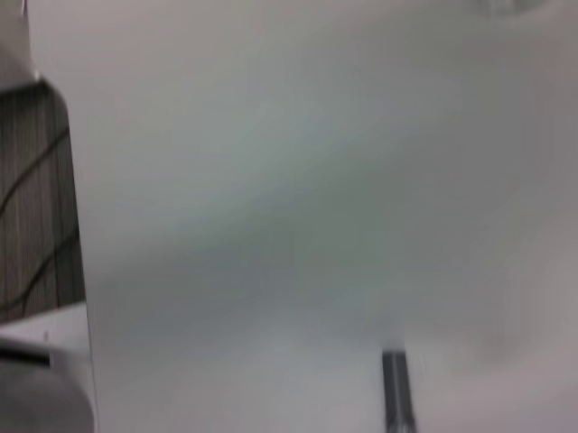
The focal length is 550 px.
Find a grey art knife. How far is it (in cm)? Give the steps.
Position in the image: (395, 389)
Edges: (384, 392), (410, 390)
Size in pixels = sqrt((410 - 384)^2 + (392 - 390)^2) = 26 px
True size: about 1.2 cm
Depth = focal length * true size / size in pixels = 550 * 1.2 / 26 = 25.4 cm
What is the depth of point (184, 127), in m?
0.346
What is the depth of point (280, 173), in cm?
32.1
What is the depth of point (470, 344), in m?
0.265
